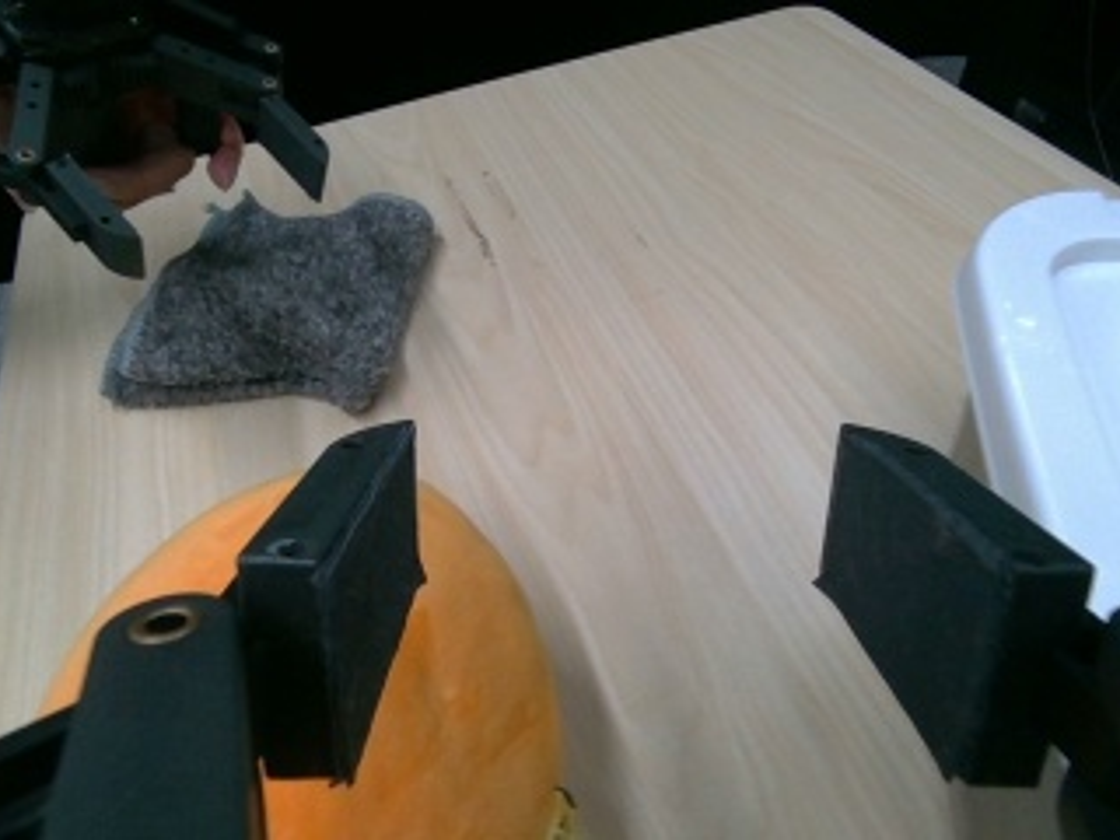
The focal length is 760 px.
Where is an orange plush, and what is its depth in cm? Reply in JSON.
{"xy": [463, 761], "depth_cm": 17.6}
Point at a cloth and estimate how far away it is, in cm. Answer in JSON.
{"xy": [274, 309], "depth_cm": 34.6}
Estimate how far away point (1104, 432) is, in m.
0.154
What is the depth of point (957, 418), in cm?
32.4
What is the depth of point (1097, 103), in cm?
140.8
